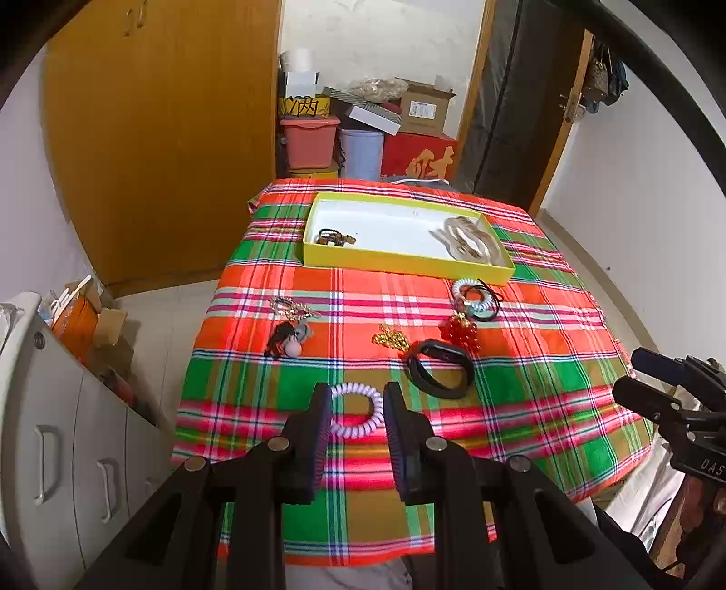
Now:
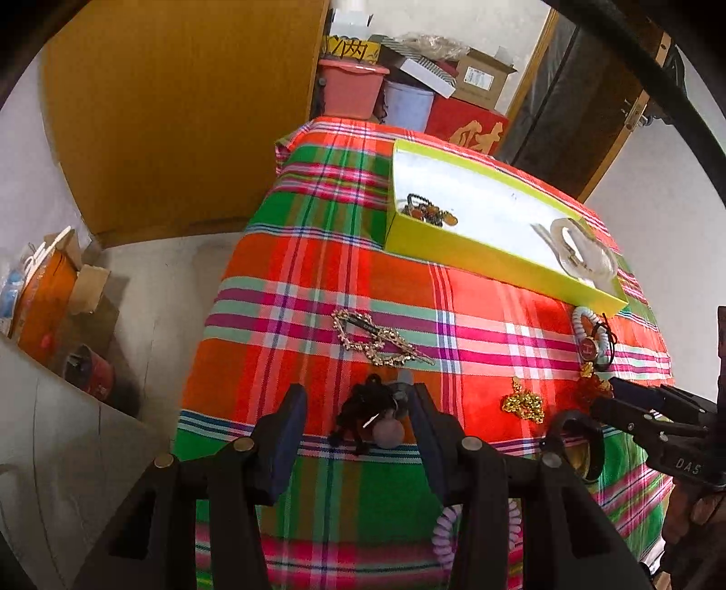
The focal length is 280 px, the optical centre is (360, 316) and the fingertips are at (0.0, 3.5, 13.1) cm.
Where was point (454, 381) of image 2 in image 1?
[337, 327]
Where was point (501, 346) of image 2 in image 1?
[377, 308]
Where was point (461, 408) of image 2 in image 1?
[341, 340]
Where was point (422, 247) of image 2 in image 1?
[327, 260]
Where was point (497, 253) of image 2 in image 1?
[382, 255]
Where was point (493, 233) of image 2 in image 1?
[389, 243]
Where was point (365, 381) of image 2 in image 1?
[282, 325]
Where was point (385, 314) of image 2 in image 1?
[299, 297]
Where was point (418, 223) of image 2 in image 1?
[322, 246]
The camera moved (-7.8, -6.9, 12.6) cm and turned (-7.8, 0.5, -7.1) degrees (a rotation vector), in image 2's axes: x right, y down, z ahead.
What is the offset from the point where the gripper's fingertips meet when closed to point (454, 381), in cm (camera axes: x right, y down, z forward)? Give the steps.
Match in image 1: (337, 327)
Lens distortion: small
Corrected for the turn = (337, 327) rotated by (7.8, -0.5, 7.1) degrees = (336, 286)
Shift in x = 336 - 454 = -118 px
Pixels from centre = 336 - 360 = -24 px
Depth = (focal length * move right - pixels from centre * move ahead) / shift = (280 * (-7.8) - (-24) * 12.6) / (-118) = (-2184 - (-302.4)) / (-118) = -1881.6 / (-118) = 15.9 cm
Right of the camera ≈ 5.7 cm
Down from the camera ≈ 3.9 cm
From the fingertips = (right, down, depth) - fingertips = (5.7, 3.9, 15.9) - (0.0, 3.5, 13.1) = (5.7, 0.4, 2.8) cm
Would the fingertips close on that exact spot? no
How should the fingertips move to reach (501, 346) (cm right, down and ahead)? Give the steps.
Match in image 1: (377, 308)
Lens distortion: too large to triangulate
Depth ≈ 17.4 cm
Right of the camera ≈ 9.7 cm
Down from the camera ≈ 2.1 cm
From the fingertips = (right, down, depth) - fingertips = (9.7, 2.1, 17.4) - (0.0, 3.5, 13.1) = (9.7, -1.4, 4.3) cm
Would the fingertips close on that exact spot? no
